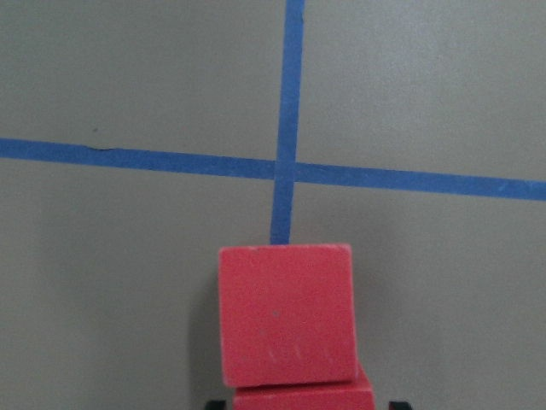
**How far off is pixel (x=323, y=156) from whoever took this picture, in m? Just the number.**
0.200

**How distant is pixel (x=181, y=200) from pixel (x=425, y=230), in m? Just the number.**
0.123

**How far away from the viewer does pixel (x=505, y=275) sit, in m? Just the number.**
0.194

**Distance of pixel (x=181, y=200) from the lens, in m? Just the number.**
0.198

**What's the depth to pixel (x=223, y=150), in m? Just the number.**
0.200

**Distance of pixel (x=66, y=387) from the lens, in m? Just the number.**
0.191

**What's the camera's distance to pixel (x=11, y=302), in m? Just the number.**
0.195

